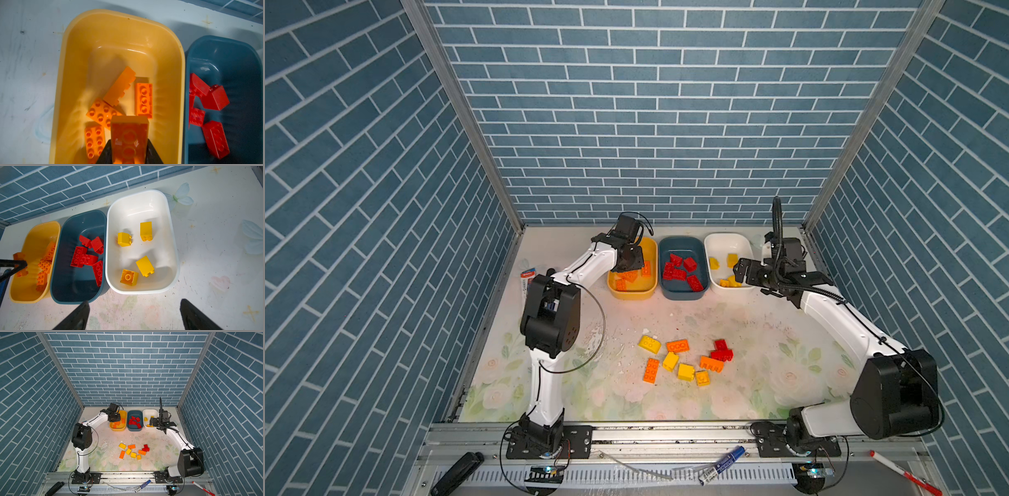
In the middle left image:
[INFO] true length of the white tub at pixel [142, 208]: 10 inches
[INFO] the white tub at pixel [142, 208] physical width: 7 inches
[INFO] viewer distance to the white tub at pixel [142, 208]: 12 inches
